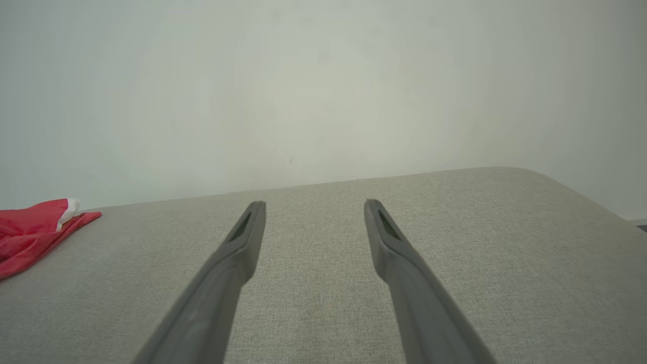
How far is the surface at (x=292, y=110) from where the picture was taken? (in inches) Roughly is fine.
23 inches
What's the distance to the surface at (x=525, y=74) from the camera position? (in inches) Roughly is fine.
20 inches
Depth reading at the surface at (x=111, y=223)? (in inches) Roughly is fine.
17 inches
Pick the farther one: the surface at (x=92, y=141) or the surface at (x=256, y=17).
The surface at (x=92, y=141)
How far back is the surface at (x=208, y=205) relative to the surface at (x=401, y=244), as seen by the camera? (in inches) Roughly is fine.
14 inches
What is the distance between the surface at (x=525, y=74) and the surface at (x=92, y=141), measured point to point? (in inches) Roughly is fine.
41 inches
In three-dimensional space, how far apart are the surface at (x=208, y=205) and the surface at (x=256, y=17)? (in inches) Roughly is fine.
15 inches
